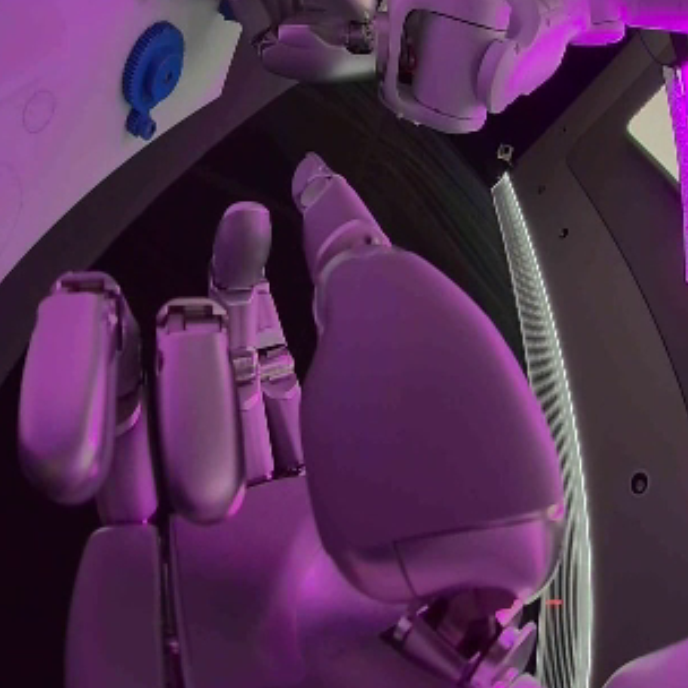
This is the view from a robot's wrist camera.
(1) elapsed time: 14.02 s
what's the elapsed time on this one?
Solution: 14.02 s
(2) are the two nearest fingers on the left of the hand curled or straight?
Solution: Curled
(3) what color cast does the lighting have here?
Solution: Purple/magenta
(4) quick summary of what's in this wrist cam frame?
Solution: A robot hand with its fingers and thumb in the foreground, another robotic hand or arm at the top, and blue gears on a pale surface at the upper left.
(5) Compute the depth of the gear @ <152, 62> in camera coordinates.
Solution: 0.15 m
